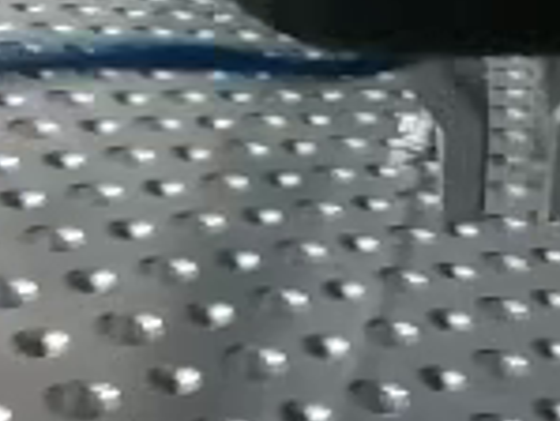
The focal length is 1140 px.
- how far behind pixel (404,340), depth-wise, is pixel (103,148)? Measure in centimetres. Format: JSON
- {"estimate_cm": 4.0}
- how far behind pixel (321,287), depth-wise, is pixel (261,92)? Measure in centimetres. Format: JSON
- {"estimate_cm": 8.3}
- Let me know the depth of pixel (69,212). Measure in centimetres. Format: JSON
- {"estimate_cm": 21.0}
